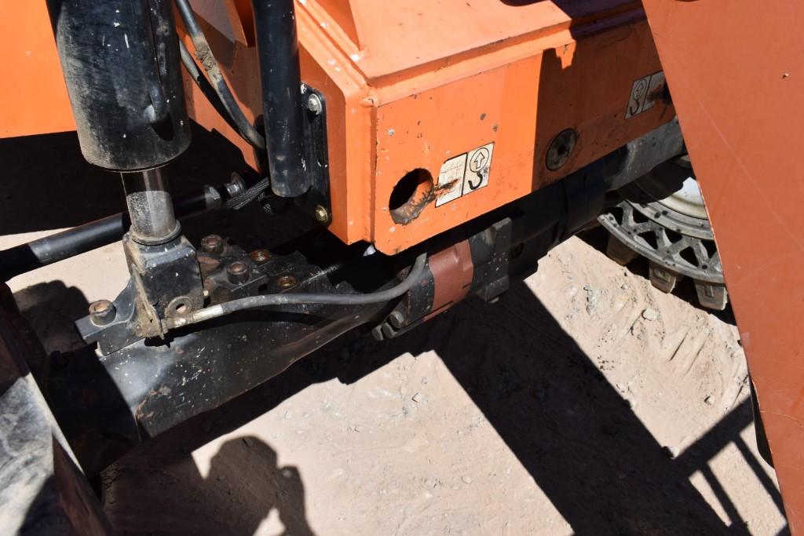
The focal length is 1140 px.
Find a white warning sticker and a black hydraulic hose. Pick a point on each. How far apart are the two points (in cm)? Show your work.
White warning sticker: pixel (465, 173), depth ~ 195.3 cm
Black hydraulic hose: pixel (302, 299), depth ~ 198.9 cm
Offset across the image ~ 35.4 cm
Depth offset = 198.9 - 195.3 = 3.6 cm
Distance = sqrt(offset across the image**2 + depth offset**2) = sqrt(35.4**2 + 3.6**2) = 35.6 cm
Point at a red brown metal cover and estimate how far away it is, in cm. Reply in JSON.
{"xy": [450, 276], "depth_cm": 225.5}
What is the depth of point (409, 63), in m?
1.770
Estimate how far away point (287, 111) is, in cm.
176.4
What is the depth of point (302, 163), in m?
1.843
